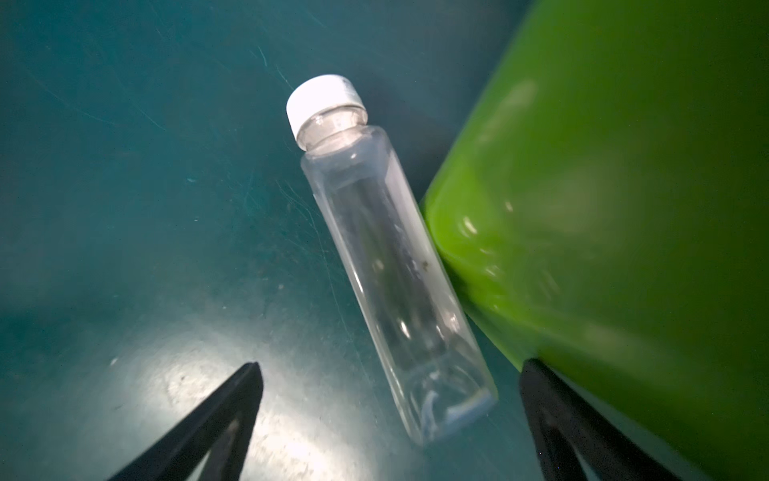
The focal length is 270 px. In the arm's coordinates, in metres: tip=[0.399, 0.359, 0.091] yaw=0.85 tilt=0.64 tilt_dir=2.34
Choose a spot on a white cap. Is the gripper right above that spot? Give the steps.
White cap: at (323, 99)
Spot straight below the gripper: (379, 357)
Error right in the image ≈ -0.027 m
Error up in the image ≈ 0.111 m
Image right, in the arm's axes = (cos(yaw), sin(yaw)) = (cos(0.85), sin(0.85)) = (0.660, 0.751)
Image up, in the arm's axes = (-sin(yaw), cos(yaw)) = (-0.751, 0.660)
Move = error right × image right + error up × image up = -0.027 × (0.660, 0.751) + 0.111 × (-0.751, 0.660) = (-0.101, 0.053) m
New position = tip + move = (0.399, 0.359) + (-0.101, 0.053) = (0.298, 0.412) m
Length of the move = √((-0.101)² + 0.053²) = 0.114 m
Lined up (within 0.02 m)? 0.114 ≥ 0.02, so no
